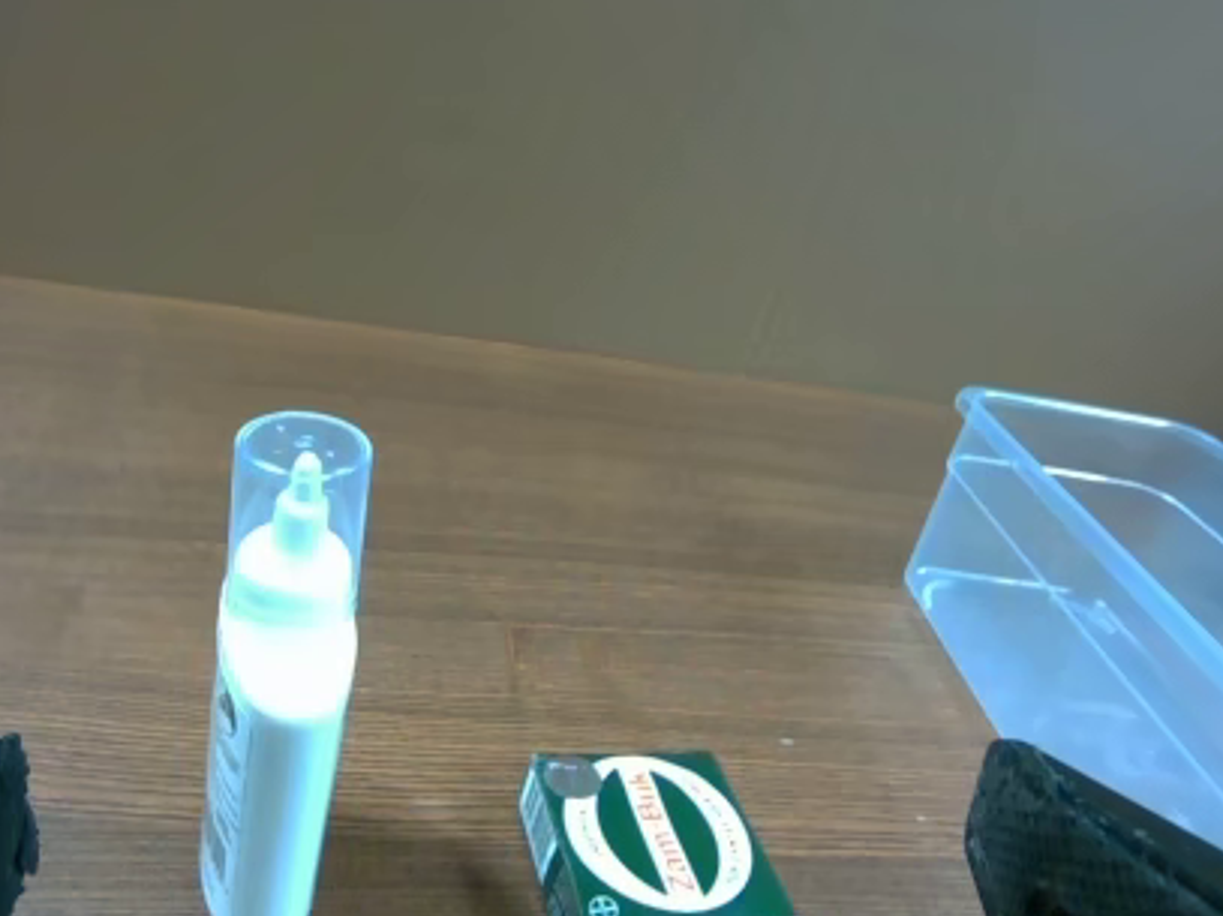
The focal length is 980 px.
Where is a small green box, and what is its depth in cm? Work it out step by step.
Location: (668, 905)
Opposite edges: (537, 869), (768, 864)
Apparent span = √((768 - 537)² + (869 - 864)²) = 231 px
Actual span ≈ 6.6 cm
Distance = focal length × actual span / apparent span = 980 × 6.6 / 231 = 28.0 cm
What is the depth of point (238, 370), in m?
0.530
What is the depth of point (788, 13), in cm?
54.4
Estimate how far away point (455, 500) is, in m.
0.462
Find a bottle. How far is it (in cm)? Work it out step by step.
Location: (301, 467)
Opposite edges: (216, 678), (351, 689)
Apparent span = √((351 - 216)² + (689 - 678)²) = 135 px
Actual span ≈ 2.9 cm
Distance = focal length × actual span / apparent span = 980 × 2.9 / 135 = 21.1 cm
